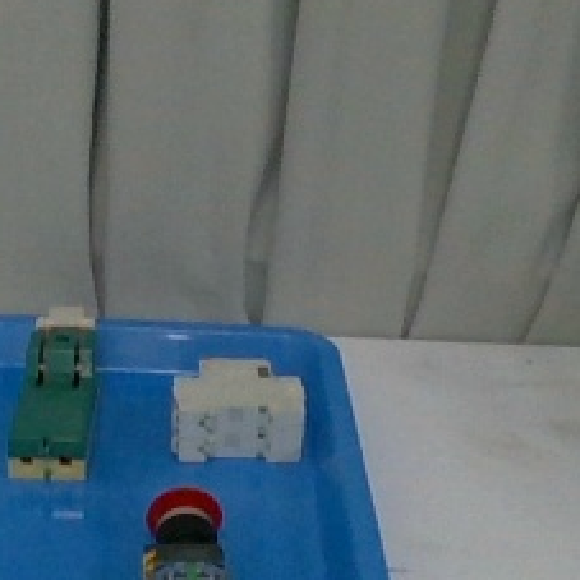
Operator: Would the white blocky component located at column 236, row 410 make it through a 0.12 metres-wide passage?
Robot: yes
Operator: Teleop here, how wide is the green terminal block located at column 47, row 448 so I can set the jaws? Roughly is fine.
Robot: 0.04 metres
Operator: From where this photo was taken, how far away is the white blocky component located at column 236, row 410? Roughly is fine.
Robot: 0.59 metres
